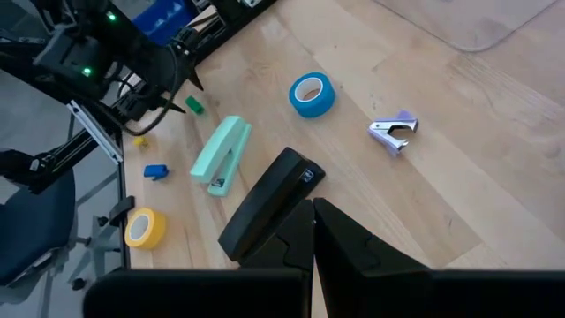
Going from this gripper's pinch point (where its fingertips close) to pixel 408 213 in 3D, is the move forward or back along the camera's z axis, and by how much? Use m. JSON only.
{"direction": "forward", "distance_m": 0.186}

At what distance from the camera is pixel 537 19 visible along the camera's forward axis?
322 millimetres

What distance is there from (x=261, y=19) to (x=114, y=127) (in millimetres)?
410

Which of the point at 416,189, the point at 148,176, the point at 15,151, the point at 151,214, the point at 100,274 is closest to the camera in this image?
the point at 416,189

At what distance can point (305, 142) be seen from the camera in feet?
1.297

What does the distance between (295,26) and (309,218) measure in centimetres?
51.5

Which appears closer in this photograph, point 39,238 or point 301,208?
point 301,208

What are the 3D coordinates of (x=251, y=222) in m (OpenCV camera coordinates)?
(-0.036, 0.069, 0.322)

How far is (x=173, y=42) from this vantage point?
0.466m

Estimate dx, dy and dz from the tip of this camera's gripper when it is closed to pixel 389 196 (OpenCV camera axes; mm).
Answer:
(106, 20, 202)

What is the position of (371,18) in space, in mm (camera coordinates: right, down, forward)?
(138, -223, 444)

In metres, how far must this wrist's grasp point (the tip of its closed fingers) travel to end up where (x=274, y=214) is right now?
0.233

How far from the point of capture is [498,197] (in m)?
0.265

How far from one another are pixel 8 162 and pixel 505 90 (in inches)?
35.76

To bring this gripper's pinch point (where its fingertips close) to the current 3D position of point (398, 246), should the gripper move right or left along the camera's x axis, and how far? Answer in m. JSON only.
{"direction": "right", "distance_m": 0.105}

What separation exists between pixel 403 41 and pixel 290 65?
177 millimetres

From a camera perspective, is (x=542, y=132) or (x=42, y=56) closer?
(x=542, y=132)

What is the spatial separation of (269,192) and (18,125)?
4.010 m

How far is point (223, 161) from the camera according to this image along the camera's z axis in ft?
1.396

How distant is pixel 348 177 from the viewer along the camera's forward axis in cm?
34.3

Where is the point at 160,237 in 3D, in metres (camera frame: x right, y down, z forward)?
(-0.190, 0.117, 0.439)

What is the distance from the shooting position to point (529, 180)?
10.22 inches

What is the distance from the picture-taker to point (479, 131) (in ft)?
0.976

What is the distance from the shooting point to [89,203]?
2072 mm

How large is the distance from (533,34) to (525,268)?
0.257 m

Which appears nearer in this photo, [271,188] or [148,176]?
[271,188]

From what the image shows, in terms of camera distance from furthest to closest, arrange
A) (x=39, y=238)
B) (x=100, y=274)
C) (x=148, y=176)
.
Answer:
(x=100, y=274) → (x=39, y=238) → (x=148, y=176)
